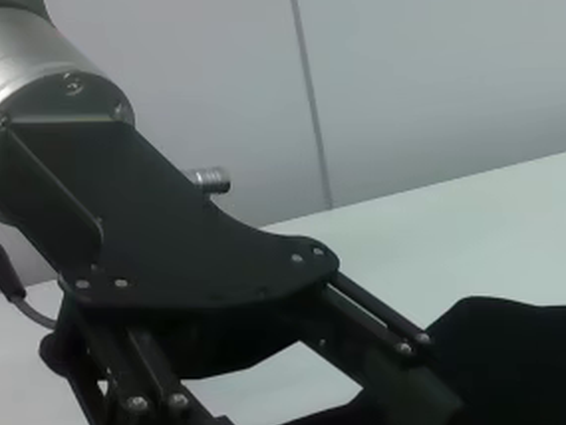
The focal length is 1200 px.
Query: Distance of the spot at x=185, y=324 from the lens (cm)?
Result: 35.1 cm
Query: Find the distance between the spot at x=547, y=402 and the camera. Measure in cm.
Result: 49.1 cm
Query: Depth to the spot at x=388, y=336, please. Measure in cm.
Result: 36.0 cm
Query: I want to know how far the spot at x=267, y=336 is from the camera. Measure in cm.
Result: 37.1 cm
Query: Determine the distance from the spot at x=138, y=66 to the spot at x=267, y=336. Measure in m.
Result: 0.458 m
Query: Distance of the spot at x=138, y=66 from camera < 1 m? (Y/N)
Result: Y
